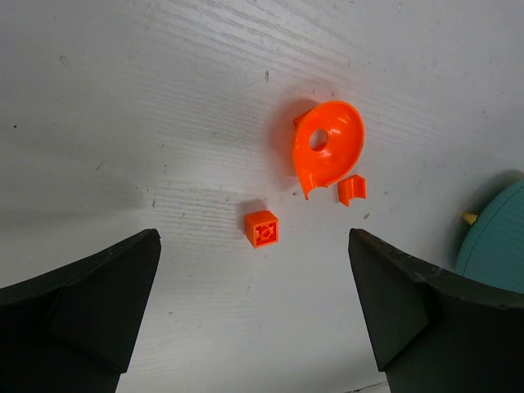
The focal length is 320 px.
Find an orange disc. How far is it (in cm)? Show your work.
Pixel: (324, 163)
Endpoints: (294, 163), (363, 122)
Apparent size = √((363 - 294)² + (163 - 122)²) = 80 px
Actual size ≈ 4.5 cm
Distance = focal length × actual size / apparent size = 320 × 4.5 / 80 = 18.0 cm
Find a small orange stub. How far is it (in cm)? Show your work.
Pixel: (260, 223)
Endpoints: (257, 211), (267, 244)
Apparent size = √((267 - 257)² + (244 - 211)²) = 34 px
Actual size ≈ 2.0 cm
Distance = focal length × actual size / apparent size = 320 × 2.0 / 34 = 18.8 cm
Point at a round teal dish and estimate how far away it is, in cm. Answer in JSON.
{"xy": [490, 259], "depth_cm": 26.4}
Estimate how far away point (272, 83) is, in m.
0.166
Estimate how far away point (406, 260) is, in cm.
10.1
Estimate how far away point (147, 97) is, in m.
0.144
